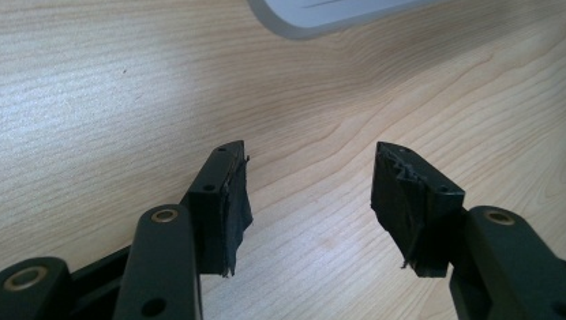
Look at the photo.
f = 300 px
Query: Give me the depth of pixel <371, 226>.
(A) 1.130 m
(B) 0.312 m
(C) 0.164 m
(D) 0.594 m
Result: C
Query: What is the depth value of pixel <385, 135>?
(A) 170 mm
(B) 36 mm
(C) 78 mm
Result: A
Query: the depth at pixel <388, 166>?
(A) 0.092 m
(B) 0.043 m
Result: A
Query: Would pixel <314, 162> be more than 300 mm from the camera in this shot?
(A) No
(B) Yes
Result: A
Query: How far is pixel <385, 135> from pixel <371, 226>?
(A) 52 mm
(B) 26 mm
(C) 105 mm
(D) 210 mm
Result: A
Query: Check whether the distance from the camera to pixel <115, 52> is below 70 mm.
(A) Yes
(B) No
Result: B
